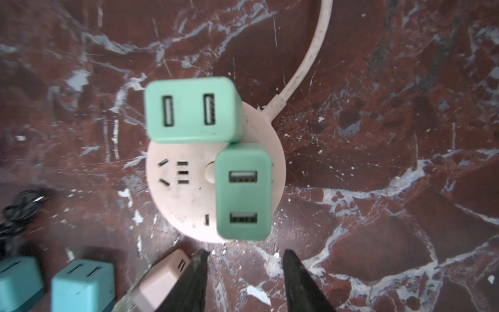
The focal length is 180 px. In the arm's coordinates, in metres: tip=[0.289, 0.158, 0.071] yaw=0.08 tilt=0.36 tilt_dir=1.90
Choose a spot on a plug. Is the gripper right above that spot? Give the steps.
Plug: at (193, 108)
Spot straight below the gripper: (247, 208)
Gap right in the picture: about -0.019 m
Gap up in the picture: about 0.071 m
Picture right, in the arm's axes = (cos(yaw), sin(yaw)) = (cos(0.08), sin(0.08)) = (0.997, 0.080)
Picture up, in the arm's axes = (-sin(yaw), cos(yaw)) = (-0.080, 0.997)
Move = gap right * picture right + gap up * picture up = -0.019 * (0.997, 0.080) + 0.071 * (-0.080, 0.997) = (-0.025, 0.069) m
New position = tip + move = (0.289, 0.158) + (-0.025, 0.069) = (0.264, 0.227) m
Distance to move = sqrt((-0.025)^2 + 0.069^2) = 0.073 m
Lined up (within 0.02 m)? 0.073 >= 0.02, so no
